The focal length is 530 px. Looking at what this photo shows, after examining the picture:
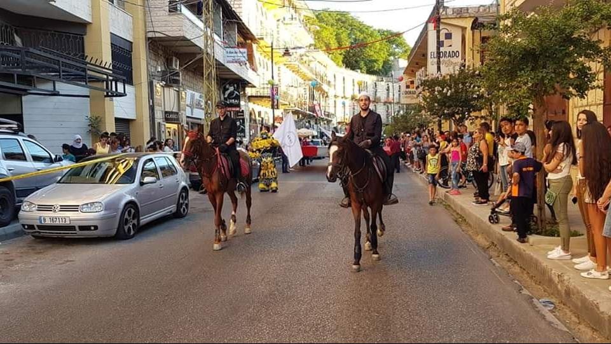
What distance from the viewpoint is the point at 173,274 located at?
279 inches

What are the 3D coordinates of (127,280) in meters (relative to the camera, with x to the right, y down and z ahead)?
(-2.30, 1.40, 6.85)

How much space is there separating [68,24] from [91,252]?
1522 cm

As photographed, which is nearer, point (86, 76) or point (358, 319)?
point (358, 319)

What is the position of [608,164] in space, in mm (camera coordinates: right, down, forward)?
(3411, -86, 5965)

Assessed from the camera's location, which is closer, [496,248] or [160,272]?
[160,272]

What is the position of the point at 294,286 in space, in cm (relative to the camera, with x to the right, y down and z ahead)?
(-14, 138, 640)

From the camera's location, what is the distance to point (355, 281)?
661 cm

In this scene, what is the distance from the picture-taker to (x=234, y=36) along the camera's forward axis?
37719 millimetres

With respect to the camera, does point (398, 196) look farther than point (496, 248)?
Yes

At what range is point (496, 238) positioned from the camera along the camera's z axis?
8.90 m

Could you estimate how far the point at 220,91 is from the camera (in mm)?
37906

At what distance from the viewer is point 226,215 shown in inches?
500

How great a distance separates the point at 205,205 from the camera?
15078mm

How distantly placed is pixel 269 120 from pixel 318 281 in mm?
50318

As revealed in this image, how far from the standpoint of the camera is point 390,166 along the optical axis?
8.33 meters

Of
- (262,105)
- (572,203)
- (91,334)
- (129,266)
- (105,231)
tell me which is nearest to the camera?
(91,334)

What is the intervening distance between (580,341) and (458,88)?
48.6ft

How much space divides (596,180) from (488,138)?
6560mm

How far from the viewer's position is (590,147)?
6031 millimetres

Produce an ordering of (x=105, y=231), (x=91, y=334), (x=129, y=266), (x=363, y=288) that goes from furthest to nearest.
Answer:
(x=105, y=231)
(x=129, y=266)
(x=363, y=288)
(x=91, y=334)

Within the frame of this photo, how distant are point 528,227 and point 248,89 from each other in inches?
1599

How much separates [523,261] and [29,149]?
10961 millimetres
